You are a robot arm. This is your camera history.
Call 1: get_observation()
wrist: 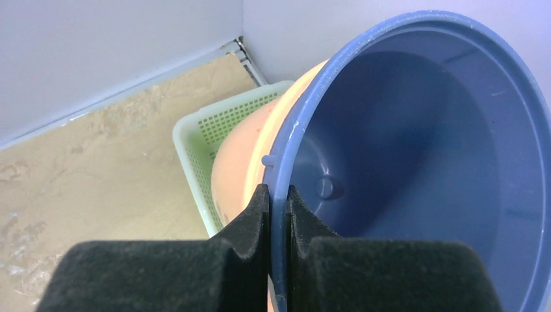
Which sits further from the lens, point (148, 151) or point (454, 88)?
Point (148, 151).
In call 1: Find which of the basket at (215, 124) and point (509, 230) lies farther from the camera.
The basket at (215, 124).
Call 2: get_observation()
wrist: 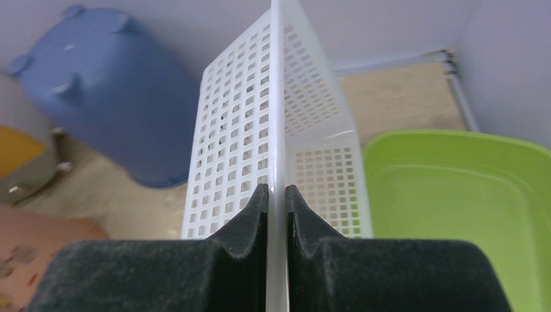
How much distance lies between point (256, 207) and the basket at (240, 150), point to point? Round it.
About 8 cm.
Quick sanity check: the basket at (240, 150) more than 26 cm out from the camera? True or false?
False.
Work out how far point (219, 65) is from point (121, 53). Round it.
About 22 cm.
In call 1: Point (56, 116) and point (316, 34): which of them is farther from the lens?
Point (56, 116).
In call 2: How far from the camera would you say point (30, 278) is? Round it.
About 41 cm.
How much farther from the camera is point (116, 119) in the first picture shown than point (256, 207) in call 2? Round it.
50 cm.
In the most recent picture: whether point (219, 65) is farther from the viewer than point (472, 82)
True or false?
False.
